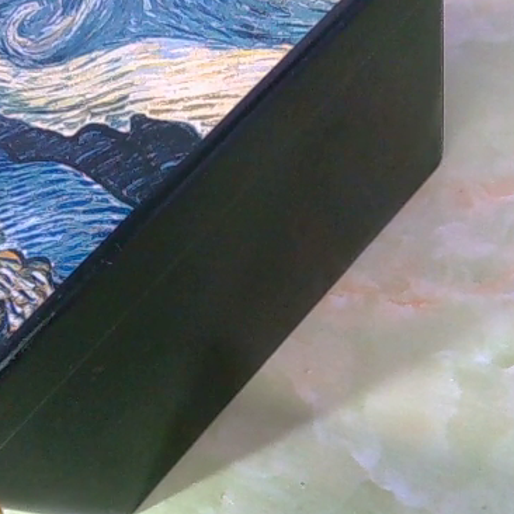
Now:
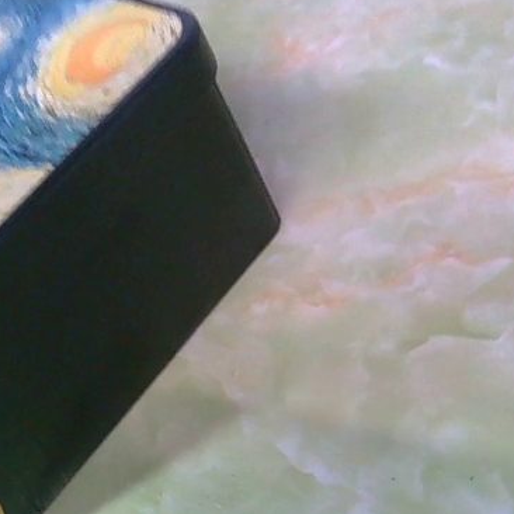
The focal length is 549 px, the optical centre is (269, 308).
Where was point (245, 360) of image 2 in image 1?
[319, 357]
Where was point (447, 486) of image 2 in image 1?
out of view
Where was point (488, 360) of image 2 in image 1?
out of view
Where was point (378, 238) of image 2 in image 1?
[475, 235]
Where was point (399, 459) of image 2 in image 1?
[492, 487]
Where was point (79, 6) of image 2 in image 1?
out of view
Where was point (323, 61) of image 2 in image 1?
hidden
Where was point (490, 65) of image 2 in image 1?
out of view
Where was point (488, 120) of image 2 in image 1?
out of view
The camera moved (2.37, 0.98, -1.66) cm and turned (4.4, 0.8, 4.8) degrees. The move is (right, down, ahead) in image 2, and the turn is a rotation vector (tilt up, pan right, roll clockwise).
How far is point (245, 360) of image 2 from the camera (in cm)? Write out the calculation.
In image 1: (319, 357)
Lens distortion: small
Corrected for the turn = (319, 357) rotated by (-4.4, -0.8, -4.8) degrees = (317, 396)
Disparity in x = 317 - 245 = 72 px
Pixels from centre = 317 - 269 = 48 px
Depth = (focal length * move right - pixels from centre * move ahead) / disparity = (549 * 2.37 - 48 * (-1.66)) / 72 = (1301.13 - (-79.68)) / 72 = 1380.81 / 72 = 19.2 cm
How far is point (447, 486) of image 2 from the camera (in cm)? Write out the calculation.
In image 1: out of view, so can't triangulate
Depth by eye: about 15.0 cm
